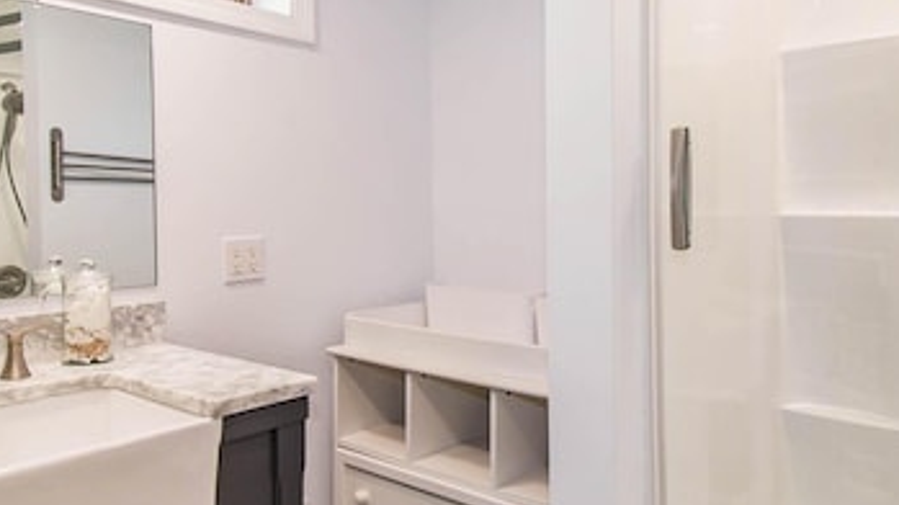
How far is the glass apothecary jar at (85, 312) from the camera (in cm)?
154.4
